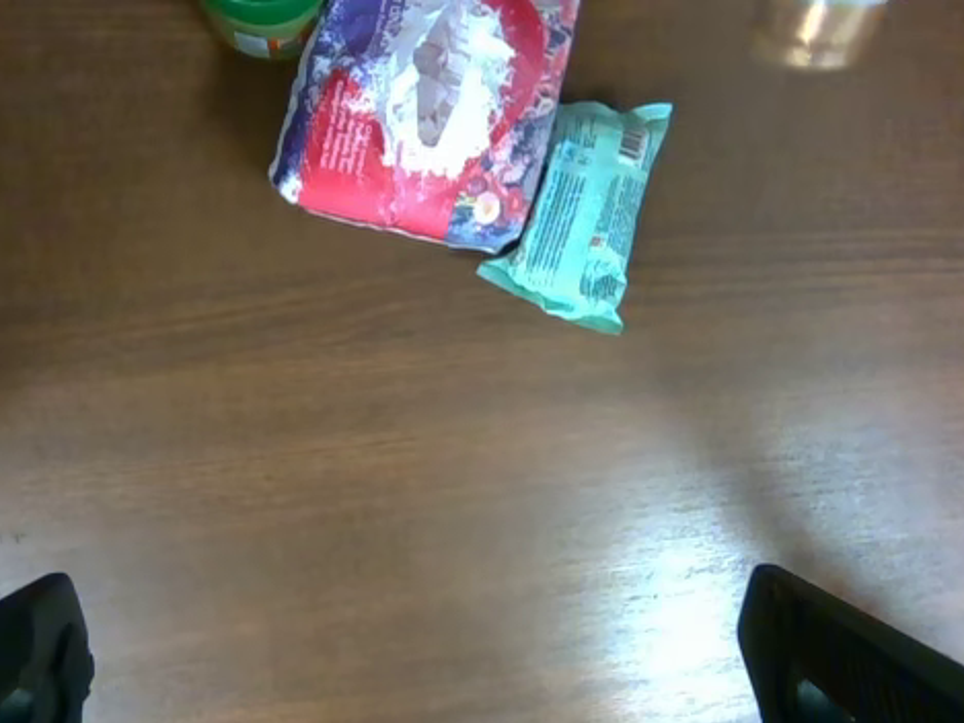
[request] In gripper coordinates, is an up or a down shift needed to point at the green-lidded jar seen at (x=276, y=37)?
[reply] Up
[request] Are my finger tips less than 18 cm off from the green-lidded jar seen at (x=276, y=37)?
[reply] Nope
